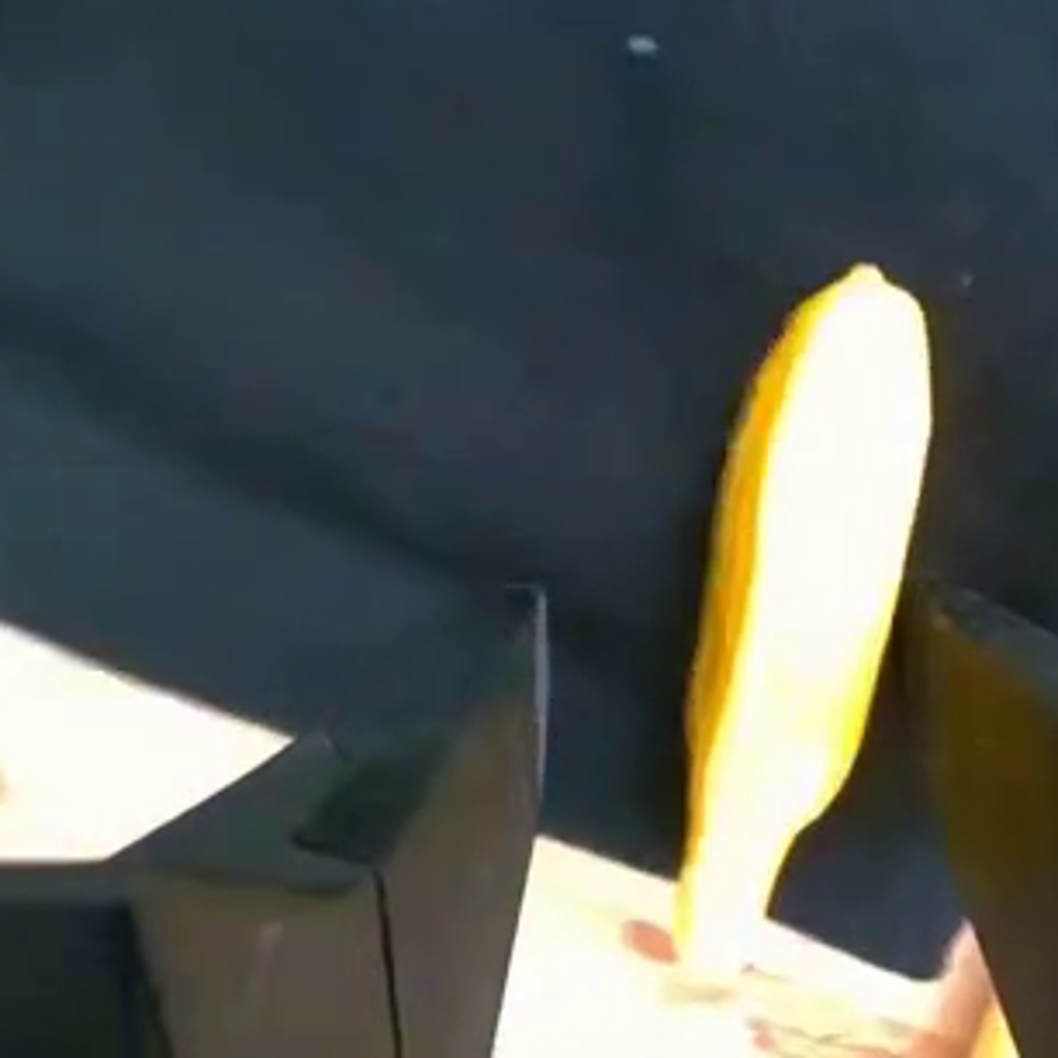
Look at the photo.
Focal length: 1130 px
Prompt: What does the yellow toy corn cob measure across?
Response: 16 millimetres

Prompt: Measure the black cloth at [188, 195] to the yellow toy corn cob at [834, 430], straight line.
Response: 62 millimetres

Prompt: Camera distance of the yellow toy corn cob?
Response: 98 millimetres

